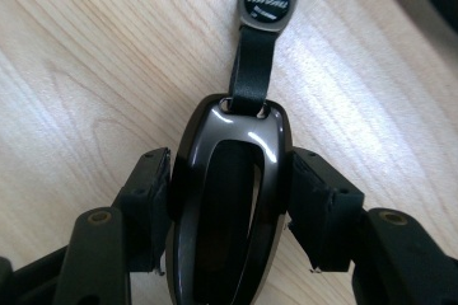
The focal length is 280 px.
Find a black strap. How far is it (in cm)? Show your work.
Location: (251, 73)
Edge pixels: (243, 113), (259, 31)
Apparent size = √((259 - 243)² + (113 - 31)²) = 84 px
Real size ≈ 2.6 cm
Depth = focal length · real size / apparent size = 280 · 2.6 / 84 = 8.7 cm
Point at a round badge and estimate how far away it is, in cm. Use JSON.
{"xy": [262, 14], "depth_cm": 8.3}
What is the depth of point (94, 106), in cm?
11.9
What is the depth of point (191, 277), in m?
0.082
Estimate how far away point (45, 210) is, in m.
0.129
